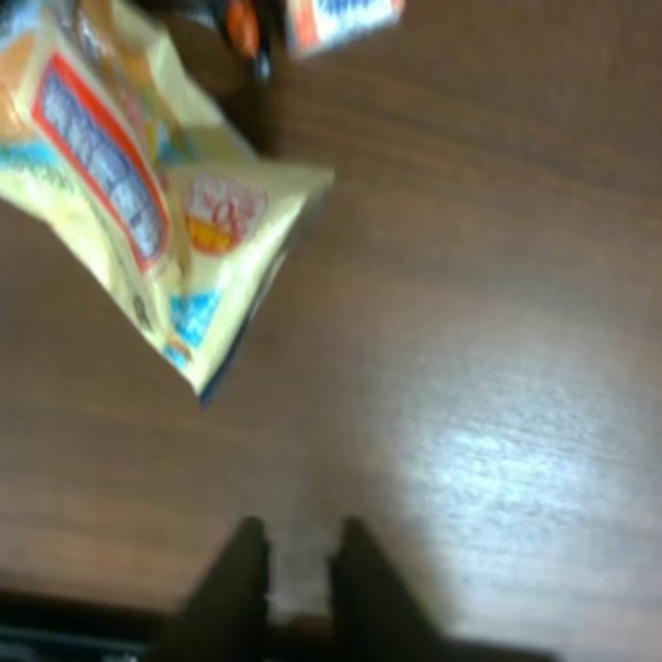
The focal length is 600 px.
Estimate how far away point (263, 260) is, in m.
0.259
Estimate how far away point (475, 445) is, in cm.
35.8
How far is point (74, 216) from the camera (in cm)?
28.2
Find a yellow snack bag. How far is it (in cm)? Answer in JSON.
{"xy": [35, 91], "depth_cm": 23.5}
